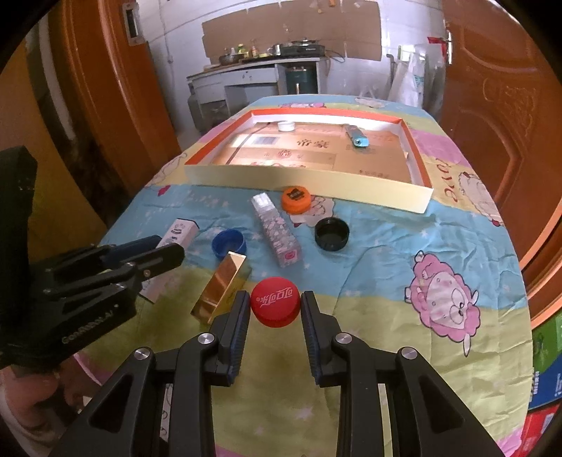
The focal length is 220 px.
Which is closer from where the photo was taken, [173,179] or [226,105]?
[173,179]

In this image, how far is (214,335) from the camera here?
8.0cm

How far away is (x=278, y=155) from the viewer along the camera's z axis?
0.947 feet

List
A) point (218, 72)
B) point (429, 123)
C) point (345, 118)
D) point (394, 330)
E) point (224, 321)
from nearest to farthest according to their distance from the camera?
point (224, 321) < point (394, 330) < point (345, 118) < point (429, 123) < point (218, 72)

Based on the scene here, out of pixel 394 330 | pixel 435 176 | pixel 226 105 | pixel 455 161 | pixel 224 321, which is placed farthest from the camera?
pixel 226 105

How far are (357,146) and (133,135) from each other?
1.160 ft

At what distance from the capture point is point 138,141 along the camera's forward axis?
278mm

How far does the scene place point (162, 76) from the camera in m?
1.877

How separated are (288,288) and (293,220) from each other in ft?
0.308

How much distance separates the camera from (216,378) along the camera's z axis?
0.214ft

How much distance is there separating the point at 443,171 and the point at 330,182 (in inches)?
7.85

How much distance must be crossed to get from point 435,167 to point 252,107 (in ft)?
1.643

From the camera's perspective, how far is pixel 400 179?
0.230m

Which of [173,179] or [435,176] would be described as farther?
[173,179]

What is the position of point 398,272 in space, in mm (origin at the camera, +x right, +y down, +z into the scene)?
(99, 26, 156)

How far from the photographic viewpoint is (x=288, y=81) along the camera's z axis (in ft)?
4.711

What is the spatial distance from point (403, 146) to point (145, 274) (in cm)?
36.9

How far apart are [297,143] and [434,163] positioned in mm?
220

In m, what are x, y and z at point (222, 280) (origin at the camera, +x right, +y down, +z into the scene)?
(-0.041, 0.029, 0.157)

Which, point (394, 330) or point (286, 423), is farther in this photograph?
point (394, 330)

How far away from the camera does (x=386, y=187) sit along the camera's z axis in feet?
0.616

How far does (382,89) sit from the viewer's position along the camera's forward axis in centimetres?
146.7

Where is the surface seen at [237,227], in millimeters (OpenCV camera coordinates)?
(-39, -13, 212)
